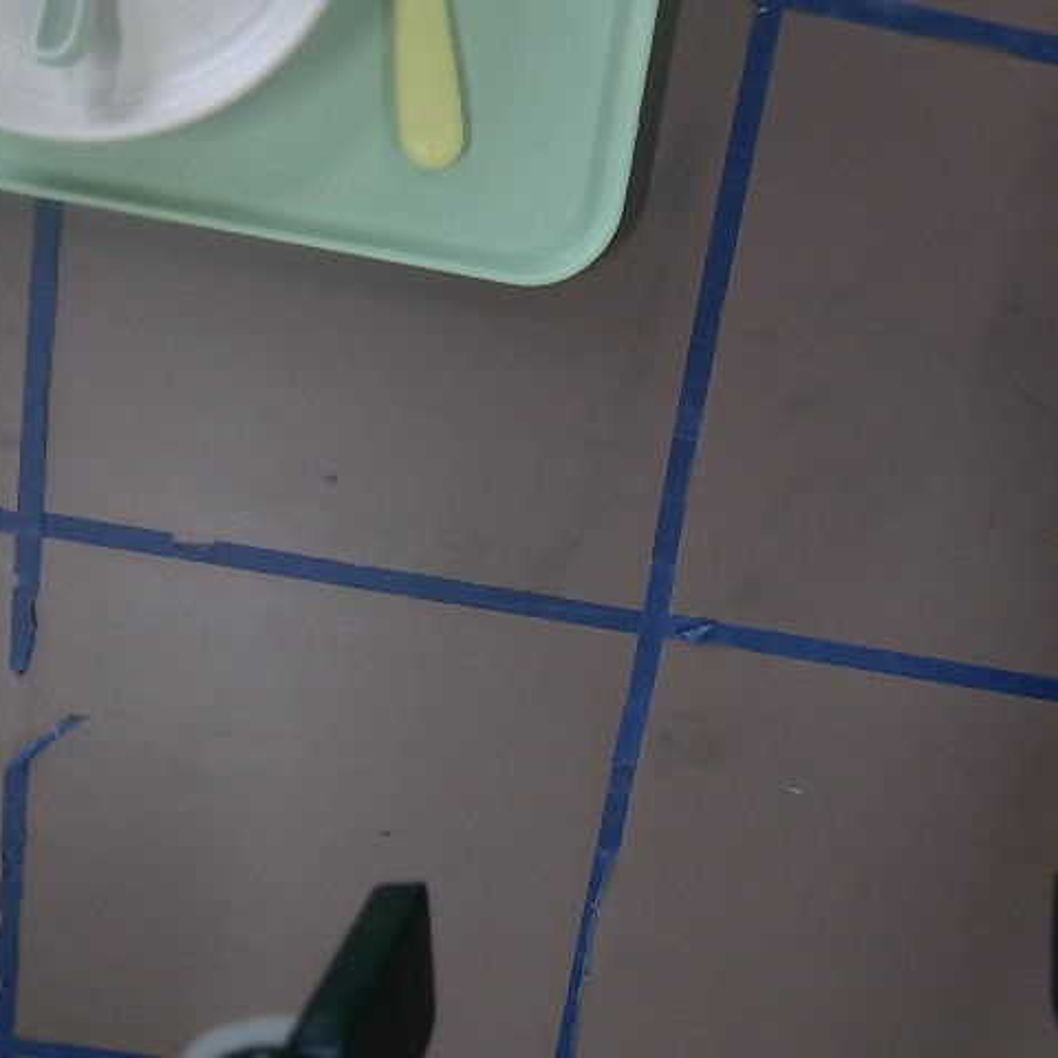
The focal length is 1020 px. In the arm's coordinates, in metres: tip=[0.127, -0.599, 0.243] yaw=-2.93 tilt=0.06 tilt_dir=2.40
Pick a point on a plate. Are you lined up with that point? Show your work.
Plate: pixel (166, 65)
Going straight down, the gripper lands at: (672, 583)
Offset right in the picture ≈ -0.169 m
Offset up in the picture ≈ 0.192 m
Picture right, in the arm's axes = (cos(yaw), sin(yaw)) = (cos(-2.93), sin(-2.93)) = (-0.978, -0.210)
Picture up, in the arm's axes = (-sin(yaw), cos(yaw)) = (0.210, -0.978)
Move = offset right × picture right + offset up × picture up = -0.169 × (-0.978, -0.210) + 0.192 × (0.210, -0.978) = (0.206, -0.152) m
New position = tip + move = (0.127, -0.599) + (0.206, -0.152) = (0.333, -0.751) m
Length of the move = √(0.206² + (-0.152)²) = 0.256 m
Lined up (within 0.02 m)? 0.256 ≥ 0.02, so no
